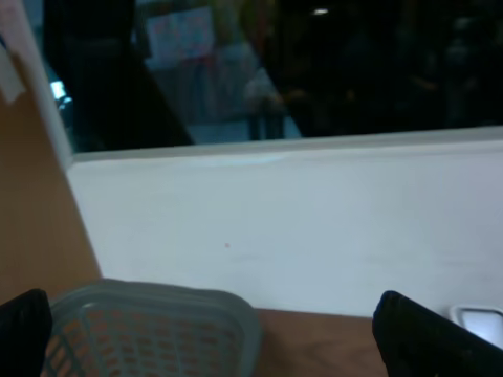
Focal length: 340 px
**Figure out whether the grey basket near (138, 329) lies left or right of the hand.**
left

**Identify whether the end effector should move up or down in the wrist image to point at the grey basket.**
down

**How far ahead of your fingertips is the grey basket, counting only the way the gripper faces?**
0.280 m

